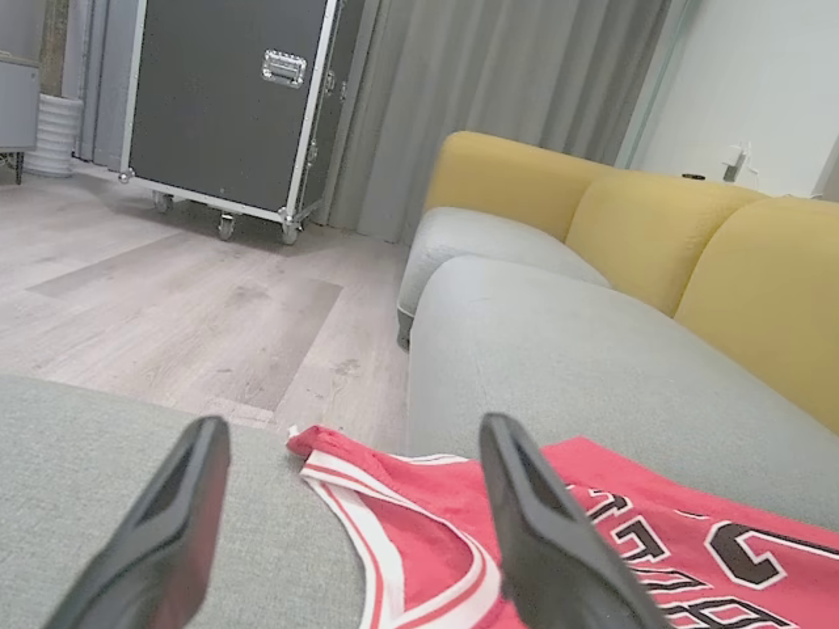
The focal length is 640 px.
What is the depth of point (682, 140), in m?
2.556
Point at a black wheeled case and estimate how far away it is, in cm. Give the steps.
Location: (245, 55)
Edge pixels: (138, 37), (327, 67)
Size in the image = √((327 - 138)² + (67 - 37)²) = 191 px
Physical size ≈ 71.1 cm
Depth = focal length × physical size / size in the image = 640 × 71.1 / 191 = 238.2 cm
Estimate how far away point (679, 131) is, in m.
2.604
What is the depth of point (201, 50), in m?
2.349
